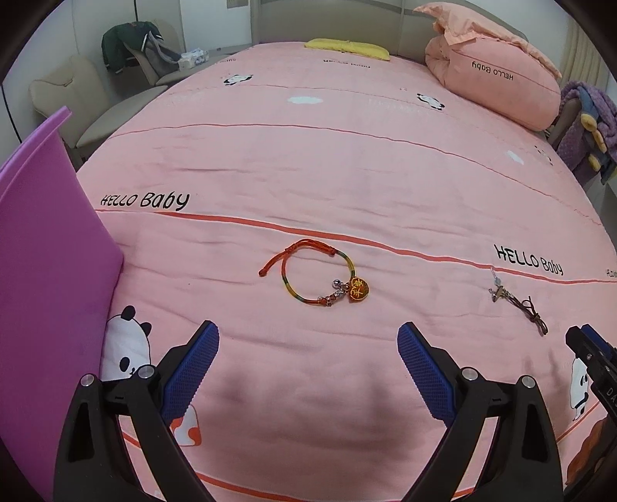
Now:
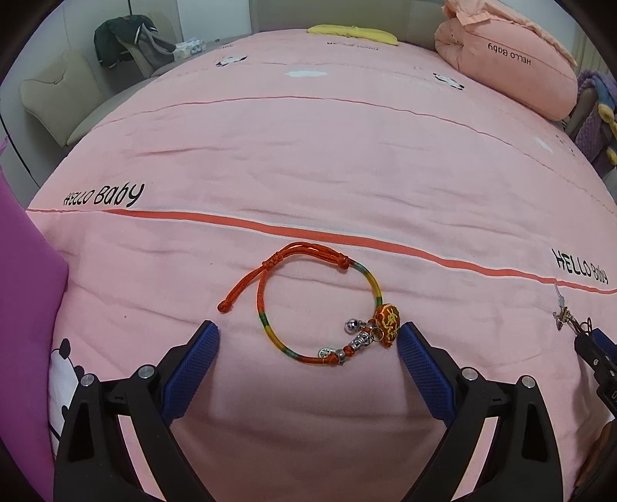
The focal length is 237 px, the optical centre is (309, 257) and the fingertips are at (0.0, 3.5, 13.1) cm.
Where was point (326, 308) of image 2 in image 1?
[321, 274]
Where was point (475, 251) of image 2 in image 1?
[421, 244]
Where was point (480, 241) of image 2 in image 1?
[426, 238]
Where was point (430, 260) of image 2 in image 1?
[386, 250]
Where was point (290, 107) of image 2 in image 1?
[294, 137]
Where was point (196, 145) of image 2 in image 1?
[225, 167]
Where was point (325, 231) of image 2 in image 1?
[321, 231]
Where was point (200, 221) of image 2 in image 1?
[240, 223]
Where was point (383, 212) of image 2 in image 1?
[358, 219]
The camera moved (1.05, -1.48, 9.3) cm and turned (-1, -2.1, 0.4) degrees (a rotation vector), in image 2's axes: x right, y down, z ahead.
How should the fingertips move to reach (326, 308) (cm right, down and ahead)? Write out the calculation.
In image 1: (321, 274)
Lens distortion: small
Without the rotation = (321, 274) rotated by (1, 2.1, -0.4) degrees = (330, 270)
Shift in y = 270 - 308 = -38 px
Pixels from centre = 270 - 257 = 13 px
Depth = (focal length * move down - pixels from centre * move ahead) / shift = (237 * (-1.48) - 13 * 9.3) / (-38) = (-350.76 - 120.9) / (-38) = -471.66 / (-38) = 12.4 cm
Right of the camera = (x - centre x) * depth / focal length = (326 - 309) * 12.4 / 237 = 0.9 cm
Down from the camera = (y - centre y) * depth / focal length = (308 - 257) * 12.4 / 237 = 2.7 cm
Offset = (right, down, depth) - fingertips = (0.9, 2.7, 12.4) - (0.0, 3.5, 13.1) = (0.9, -0.8, -0.7) cm
Between the fingers? yes
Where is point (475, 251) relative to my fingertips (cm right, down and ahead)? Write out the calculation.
In image 1: (421, 244)
Lens distortion: too large to triangulate
Estimated depth: about 14.0 cm
Right of the camera: about 12.0 cm
Down from the camera: about -0.5 cm
Offset = (right, down, depth) - fingertips = (12.0, -0.5, 14.0) - (0.0, 3.5, 13.1) = (12.0, -4.0, 0.9) cm
Between the fingers? no
